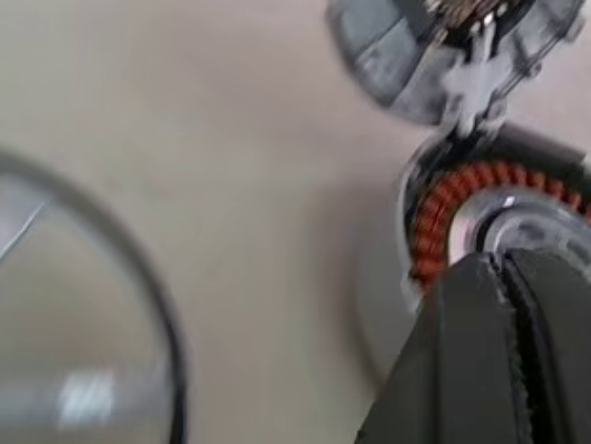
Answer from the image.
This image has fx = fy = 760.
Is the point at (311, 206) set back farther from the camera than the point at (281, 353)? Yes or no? Yes.
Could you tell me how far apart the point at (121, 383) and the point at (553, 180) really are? It comes to 4.2 inches.
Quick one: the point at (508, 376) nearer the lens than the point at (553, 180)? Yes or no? Yes.
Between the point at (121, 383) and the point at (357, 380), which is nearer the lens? That would be the point at (121, 383).
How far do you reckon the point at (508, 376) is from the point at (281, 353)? About 3.8 inches, straight-line.
